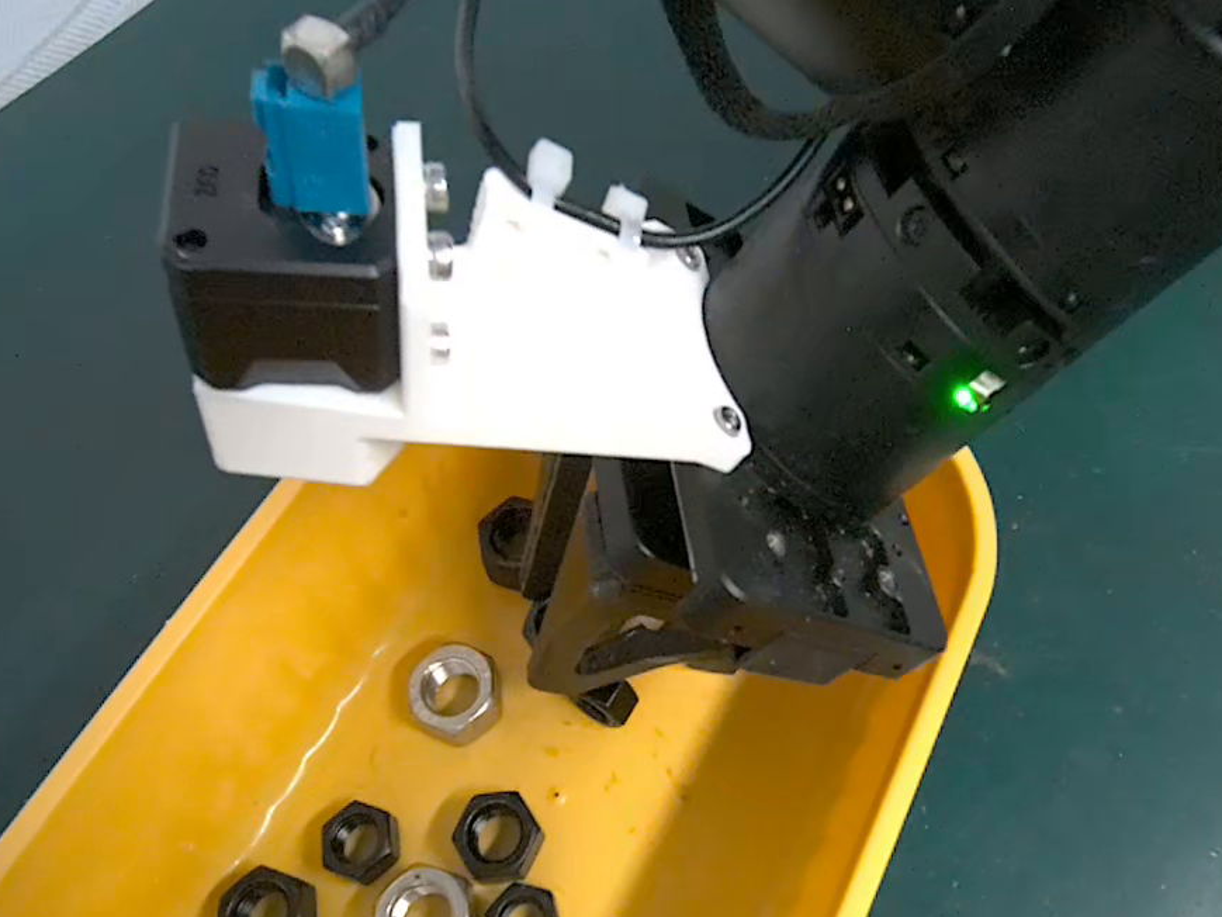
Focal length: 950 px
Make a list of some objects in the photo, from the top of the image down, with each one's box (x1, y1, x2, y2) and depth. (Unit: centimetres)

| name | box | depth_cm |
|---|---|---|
| black hex nut | [451, 790, 544, 882] | 25.7 |
| black hex nut | [321, 799, 402, 885] | 25.5 |

